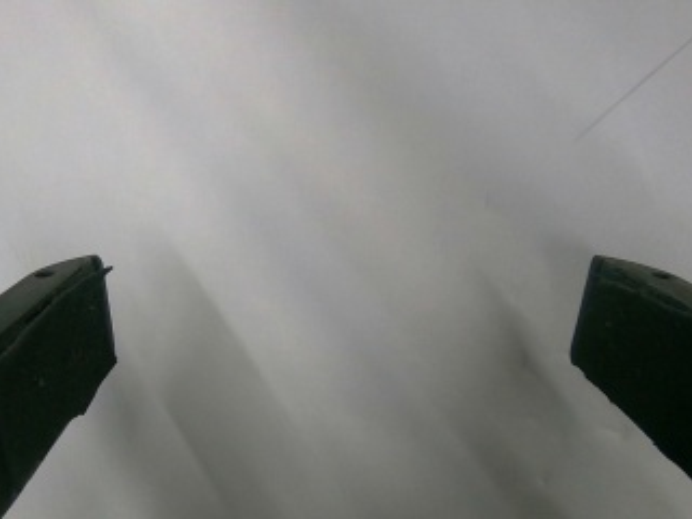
the surface at (158,178) distance from lens: 0.118 m.
Distance (the surface at (158,178), the surface at (169,373)): 0.050 m.
range to the surface at (238,254): 0.114 m.
camera range to the surface at (662,145): 0.125 m.
the surface at (414,81) farther than the surface at (117,487) by: 0.029 m.
